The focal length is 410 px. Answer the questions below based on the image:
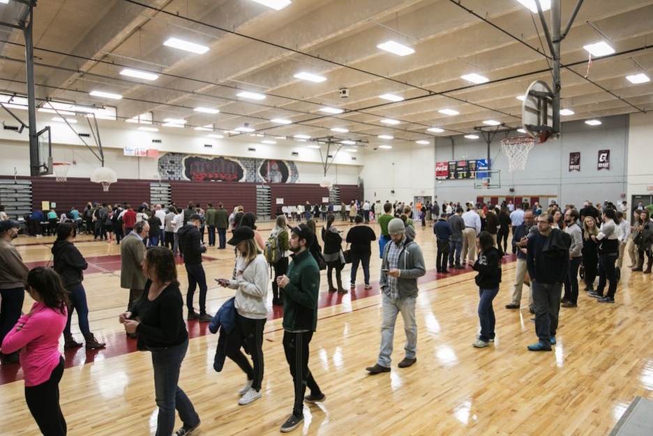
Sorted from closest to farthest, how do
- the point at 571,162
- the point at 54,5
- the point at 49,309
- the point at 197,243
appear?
the point at 49,309 < the point at 197,243 < the point at 54,5 < the point at 571,162

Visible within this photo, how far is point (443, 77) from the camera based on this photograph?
42.9 feet

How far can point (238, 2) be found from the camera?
862 centimetres

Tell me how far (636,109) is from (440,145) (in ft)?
35.8

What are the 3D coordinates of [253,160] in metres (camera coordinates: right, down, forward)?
(-4.79, -3.80, 26.78)

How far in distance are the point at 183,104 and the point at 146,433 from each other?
1675 centimetres

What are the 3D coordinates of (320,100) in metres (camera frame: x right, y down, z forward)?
(-0.24, -4.71, 16.27)

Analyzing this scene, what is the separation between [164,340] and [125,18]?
346 inches

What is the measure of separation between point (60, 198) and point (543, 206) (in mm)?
25062

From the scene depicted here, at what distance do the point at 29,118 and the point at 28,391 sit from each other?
20.2 feet

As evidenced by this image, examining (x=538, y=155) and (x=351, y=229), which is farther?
(x=538, y=155)

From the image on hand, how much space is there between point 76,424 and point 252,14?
7.81 m

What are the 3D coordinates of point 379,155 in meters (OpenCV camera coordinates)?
(4.09, -4.81, 31.23)

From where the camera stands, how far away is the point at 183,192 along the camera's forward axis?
23.3 m

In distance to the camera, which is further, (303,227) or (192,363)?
(192,363)

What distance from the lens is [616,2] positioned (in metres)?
8.10

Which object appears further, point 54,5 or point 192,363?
point 54,5

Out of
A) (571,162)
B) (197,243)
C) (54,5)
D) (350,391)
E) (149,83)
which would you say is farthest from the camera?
(571,162)

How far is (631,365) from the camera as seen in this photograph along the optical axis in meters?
4.29

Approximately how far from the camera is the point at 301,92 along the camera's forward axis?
15266 millimetres

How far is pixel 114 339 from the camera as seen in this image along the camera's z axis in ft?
16.9

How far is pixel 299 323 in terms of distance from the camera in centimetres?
311

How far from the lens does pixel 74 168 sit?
19.9m
